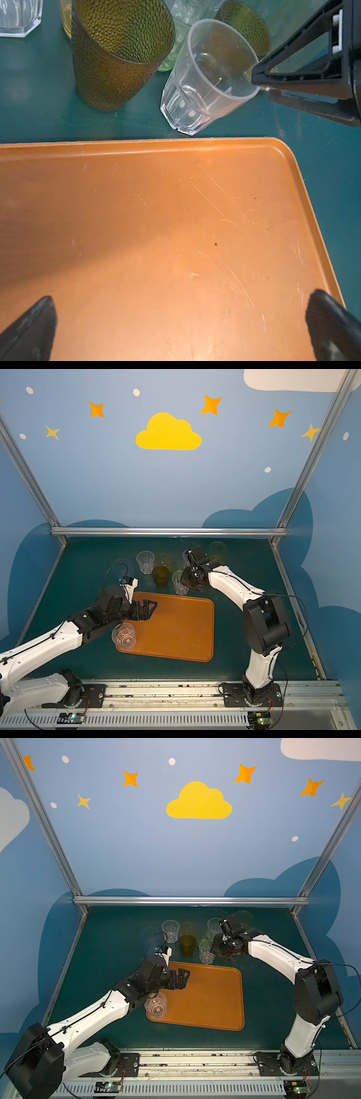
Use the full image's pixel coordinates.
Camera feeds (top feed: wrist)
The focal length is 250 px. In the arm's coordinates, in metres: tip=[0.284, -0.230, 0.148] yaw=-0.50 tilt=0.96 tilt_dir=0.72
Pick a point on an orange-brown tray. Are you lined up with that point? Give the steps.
Orange-brown tray: pixel (137, 224)
Spot straight below the gripper: (106, 291)
Error right in the image ≈ 0.023 m
Error up in the image ≈ 0.051 m
Image right, in the arm's axes = (cos(yaw), sin(yaw)) = (cos(-0.50), sin(-0.50)) = (0.878, -0.479)
Image up, in the arm's axes = (-sin(yaw), cos(yaw)) = (0.479, 0.878)
Move = error right · image right + error up · image up = 0.023 · (0.878, -0.479) + 0.051 · (0.479, 0.878) = (0.045, 0.034) m
Target = tip + move = (0.284, -0.230) + (0.045, 0.034) = (0.329, -0.196) m
Length of the move = √(0.045² + 0.034²) = 0.056 m
Lined up (within 0.02 m)? 0.056 ≥ 0.02, so no
